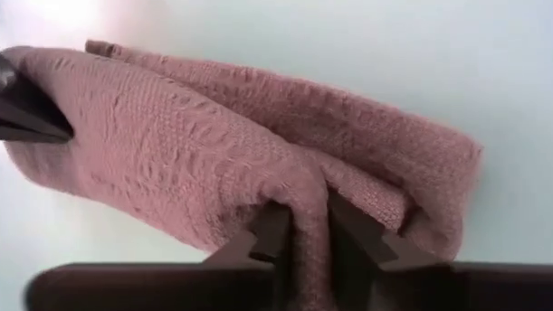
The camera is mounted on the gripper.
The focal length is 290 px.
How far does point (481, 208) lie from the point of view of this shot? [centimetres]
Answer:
About 10.9 centimetres
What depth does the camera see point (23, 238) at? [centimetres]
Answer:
About 24.8 centimetres
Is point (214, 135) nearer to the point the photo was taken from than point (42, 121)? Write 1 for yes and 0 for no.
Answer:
1
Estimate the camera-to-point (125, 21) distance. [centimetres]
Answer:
About 17.5 centimetres
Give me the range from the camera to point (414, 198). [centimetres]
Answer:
About 10.4 centimetres
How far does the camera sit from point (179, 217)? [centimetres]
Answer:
About 11.8 centimetres
